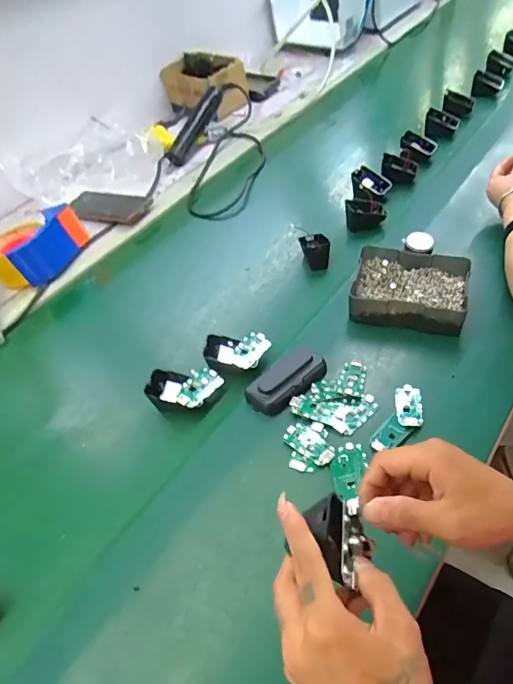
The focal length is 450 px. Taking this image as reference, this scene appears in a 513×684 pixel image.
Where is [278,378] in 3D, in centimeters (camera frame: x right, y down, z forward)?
(3.1, 5.1, 56.3)

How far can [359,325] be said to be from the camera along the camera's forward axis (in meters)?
0.64

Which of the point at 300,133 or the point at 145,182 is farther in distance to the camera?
the point at 300,133

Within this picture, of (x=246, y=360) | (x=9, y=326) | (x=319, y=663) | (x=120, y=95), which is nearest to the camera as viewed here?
(x=319, y=663)

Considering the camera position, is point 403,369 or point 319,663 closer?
point 319,663

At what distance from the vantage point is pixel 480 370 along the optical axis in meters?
0.55

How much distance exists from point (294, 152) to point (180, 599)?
3.258ft

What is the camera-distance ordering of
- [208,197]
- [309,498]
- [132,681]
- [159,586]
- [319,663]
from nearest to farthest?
[319,663]
[132,681]
[159,586]
[309,498]
[208,197]

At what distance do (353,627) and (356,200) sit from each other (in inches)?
28.98

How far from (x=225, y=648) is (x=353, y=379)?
332mm

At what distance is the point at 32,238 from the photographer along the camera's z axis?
2.717ft

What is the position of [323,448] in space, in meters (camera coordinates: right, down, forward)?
(0.078, 0.126, 0.500)

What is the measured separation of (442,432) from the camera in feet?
1.64

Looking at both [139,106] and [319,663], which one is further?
[139,106]

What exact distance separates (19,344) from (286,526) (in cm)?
74.5

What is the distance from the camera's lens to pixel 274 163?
1.10 meters

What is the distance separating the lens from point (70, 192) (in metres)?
1.03

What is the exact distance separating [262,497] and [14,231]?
634 mm

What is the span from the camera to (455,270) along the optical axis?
654 mm

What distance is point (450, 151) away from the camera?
961mm

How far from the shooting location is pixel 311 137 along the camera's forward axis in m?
1.16

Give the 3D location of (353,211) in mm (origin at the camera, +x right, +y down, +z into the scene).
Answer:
(172, -211, 806)

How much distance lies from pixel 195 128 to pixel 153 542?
867 millimetres
